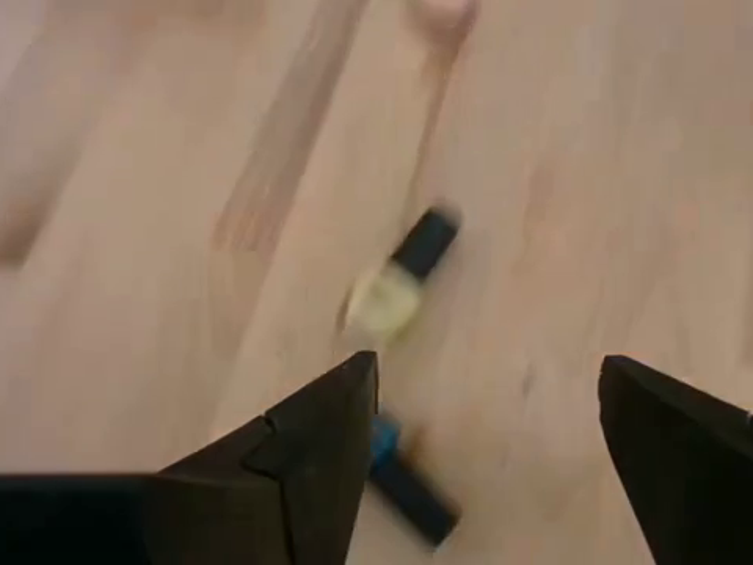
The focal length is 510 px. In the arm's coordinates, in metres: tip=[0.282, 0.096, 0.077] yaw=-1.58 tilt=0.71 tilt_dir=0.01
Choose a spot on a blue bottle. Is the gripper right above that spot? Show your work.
Blue bottle: at (407, 482)
Going straight down, the gripper lands at: (467, 410)
Error right in the picture ≈ -0.021 m
Error up in the picture ≈ -0.024 m
Picture right, in the arm's axes = (cos(yaw), sin(yaw)) = (cos(-1.58), sin(-1.58)) = (-0.009, -1.000)
Picture up, in the arm's axes = (-sin(yaw), cos(yaw)) = (1.000, -0.009)
Move = error right · picture right + error up · picture up = -0.021 · (-0.009, -1.000) + (-0.024) · (1.000, -0.009) = (-0.024, 0.021) m
Target = tip + move = (0.282, 0.096) + (-0.024, 0.021) = (0.258, 0.117) m
Length of the move = √((-0.024)² + 0.021²) = 0.032 m
Lined up (within 0.02 m)? 0.032 ≥ 0.02, so no
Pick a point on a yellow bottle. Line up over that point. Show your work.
Yellow bottle: at (399, 283)
Going straight down, the gripper lands at: (467, 410)
Error right in the picture ≈ -0.025 m
Error up in the picture ≈ 0.046 m
Picture right, in the arm's axes = (cos(yaw), sin(yaw)) = (cos(-1.58), sin(-1.58)) = (-0.009, -1.000)
Picture up, in the arm's axes = (-sin(yaw), cos(yaw)) = (1.000, -0.009)
Move = error right · picture right + error up · picture up = -0.025 · (-0.009, -1.000) + 0.046 · (1.000, -0.009) = (0.046, 0.025) m
Target = tip + move = (0.282, 0.096) + (0.046, 0.025) = (0.328, 0.121) m
Length of the move = √(0.046² + 0.025²) = 0.052 m
Already lined up (within 0.02 m)? 0.052 ≥ 0.02, so no
